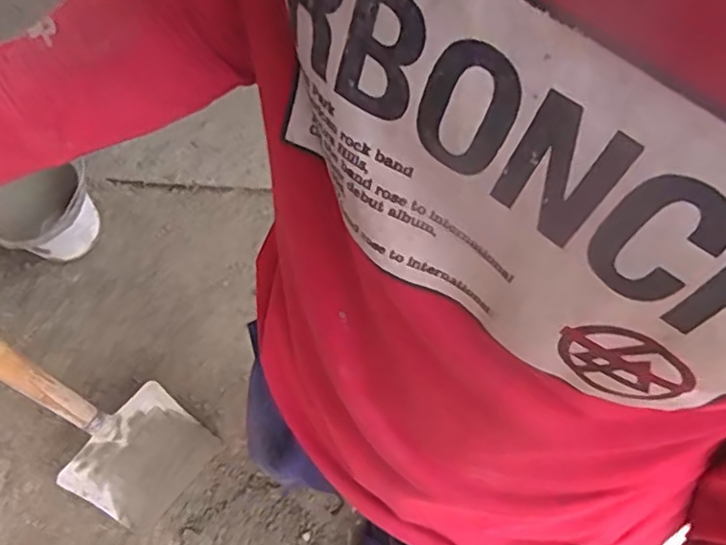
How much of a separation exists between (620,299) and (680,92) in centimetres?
6.9

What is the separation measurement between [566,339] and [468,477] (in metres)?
0.148

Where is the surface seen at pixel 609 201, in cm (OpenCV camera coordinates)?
(7.1, -1.9, 19.0)

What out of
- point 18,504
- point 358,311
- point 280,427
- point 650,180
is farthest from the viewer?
point 18,504

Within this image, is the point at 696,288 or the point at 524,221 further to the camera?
the point at 524,221

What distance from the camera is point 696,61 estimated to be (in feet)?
0.519

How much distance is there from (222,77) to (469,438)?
0.260m

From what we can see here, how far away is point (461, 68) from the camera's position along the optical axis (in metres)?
0.195

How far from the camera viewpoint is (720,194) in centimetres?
17.1

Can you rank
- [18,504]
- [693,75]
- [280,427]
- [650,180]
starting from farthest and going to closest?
[18,504] → [280,427] → [650,180] → [693,75]

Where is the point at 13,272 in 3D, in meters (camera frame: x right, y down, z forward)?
(-0.768, 0.003, 1.352)

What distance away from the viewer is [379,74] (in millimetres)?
216

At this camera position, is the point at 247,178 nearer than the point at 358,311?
No

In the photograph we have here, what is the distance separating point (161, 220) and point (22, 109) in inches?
45.90

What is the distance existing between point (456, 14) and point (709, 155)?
76mm

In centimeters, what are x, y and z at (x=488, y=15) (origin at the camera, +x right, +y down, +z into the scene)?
(3.3, -6.8, 18.1)

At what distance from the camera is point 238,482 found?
4.051 ft

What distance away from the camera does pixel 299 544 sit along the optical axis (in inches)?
46.72

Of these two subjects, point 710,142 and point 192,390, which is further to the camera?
point 192,390

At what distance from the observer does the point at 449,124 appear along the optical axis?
0.687 ft

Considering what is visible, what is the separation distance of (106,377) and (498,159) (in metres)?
1.253

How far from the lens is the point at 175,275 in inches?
57.07

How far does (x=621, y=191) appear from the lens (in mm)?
187
